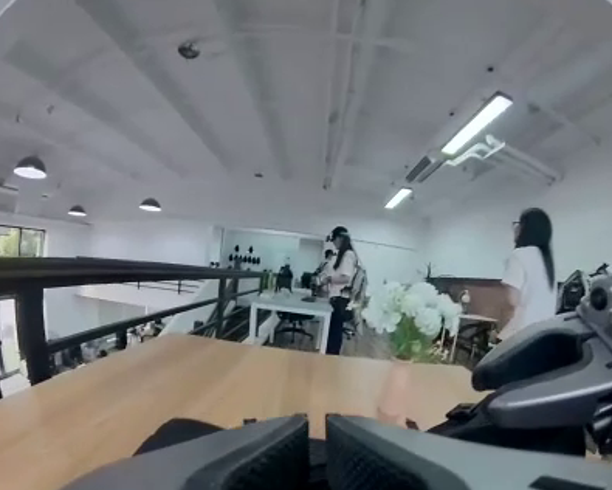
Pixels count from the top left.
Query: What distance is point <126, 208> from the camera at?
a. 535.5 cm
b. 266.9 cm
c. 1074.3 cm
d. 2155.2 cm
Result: a
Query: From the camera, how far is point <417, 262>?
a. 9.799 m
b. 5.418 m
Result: b
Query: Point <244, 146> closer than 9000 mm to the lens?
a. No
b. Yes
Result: b
